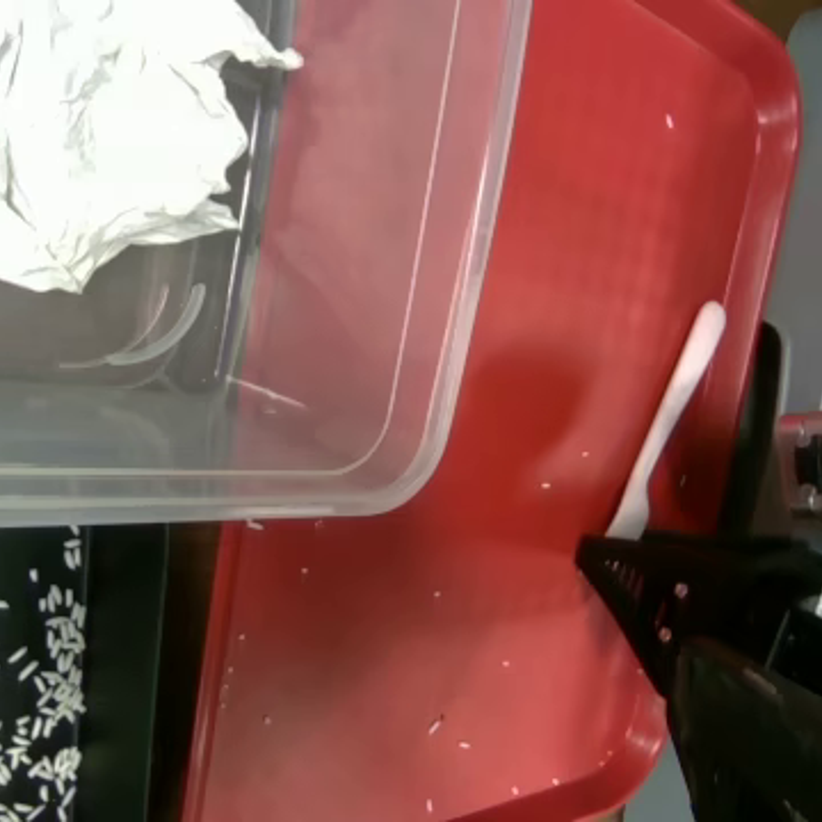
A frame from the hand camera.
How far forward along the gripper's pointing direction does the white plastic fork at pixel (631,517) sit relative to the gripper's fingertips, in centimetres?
24.4 cm

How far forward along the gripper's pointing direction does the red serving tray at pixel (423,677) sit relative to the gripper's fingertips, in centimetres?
16.8 cm

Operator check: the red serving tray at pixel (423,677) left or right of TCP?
right

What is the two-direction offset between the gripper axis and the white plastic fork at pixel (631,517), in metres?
0.160 m right and 0.141 m down

